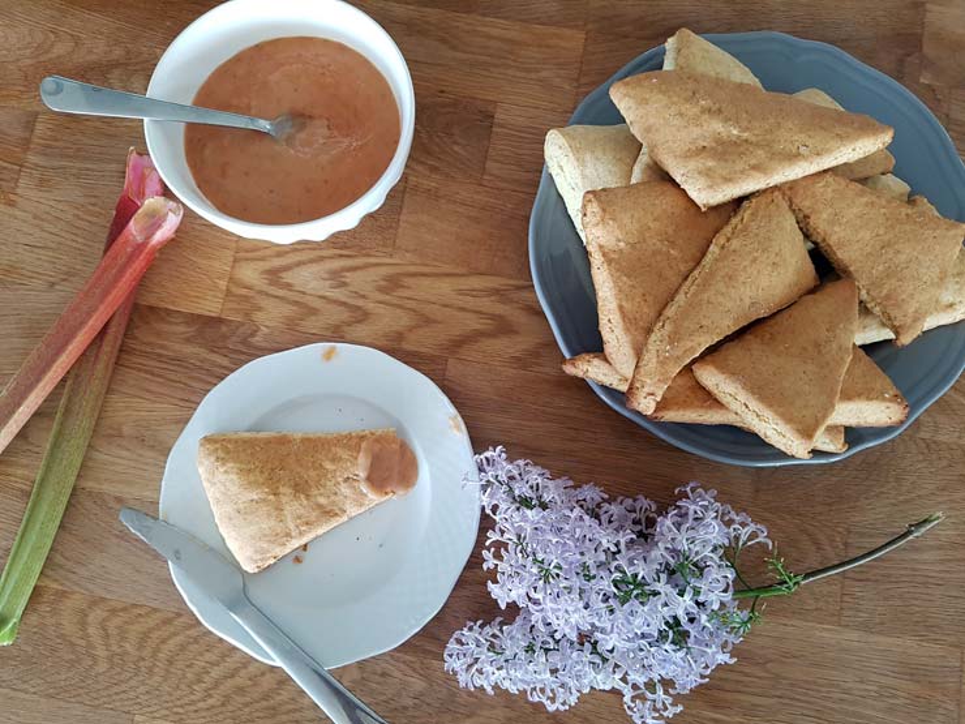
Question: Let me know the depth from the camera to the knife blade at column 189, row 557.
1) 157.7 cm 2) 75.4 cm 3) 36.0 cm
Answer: 2) 75.4 cm

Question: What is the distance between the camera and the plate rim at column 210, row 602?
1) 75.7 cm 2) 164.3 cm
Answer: 1) 75.7 cm

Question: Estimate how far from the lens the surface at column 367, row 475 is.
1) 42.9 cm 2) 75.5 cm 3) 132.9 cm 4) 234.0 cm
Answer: 2) 75.5 cm

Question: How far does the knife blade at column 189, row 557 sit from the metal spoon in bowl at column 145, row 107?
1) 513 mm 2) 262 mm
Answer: 2) 262 mm

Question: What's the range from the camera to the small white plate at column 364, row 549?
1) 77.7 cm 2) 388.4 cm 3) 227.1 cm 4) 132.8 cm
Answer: 1) 77.7 cm

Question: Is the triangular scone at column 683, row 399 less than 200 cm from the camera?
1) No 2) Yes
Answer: 2) Yes

